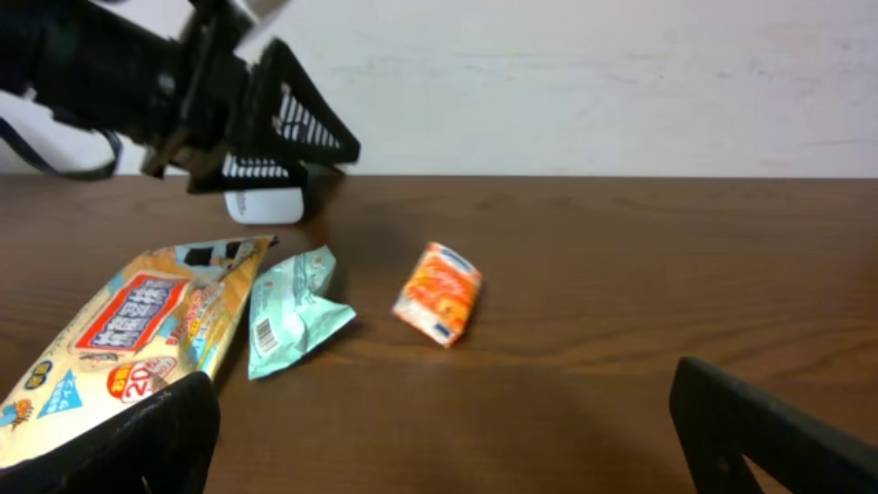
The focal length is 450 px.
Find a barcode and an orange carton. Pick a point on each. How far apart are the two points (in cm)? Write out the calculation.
Barcode: at (266, 342), depth ≈ 30.9 cm
Orange carton: at (434, 303), depth ≈ 33.0 cm
Gap across the image ≈ 11.9 cm
Depth gap = 33.0 − 30.9 = 2.1 cm
Distance = √(gap across the image² + depth gap²) = √(11.9² + 2.1²) = 12.1 cm
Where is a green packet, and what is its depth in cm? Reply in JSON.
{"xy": [297, 317], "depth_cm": 31.2}
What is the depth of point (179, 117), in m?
0.209
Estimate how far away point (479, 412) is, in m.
0.283
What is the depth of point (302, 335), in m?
0.309
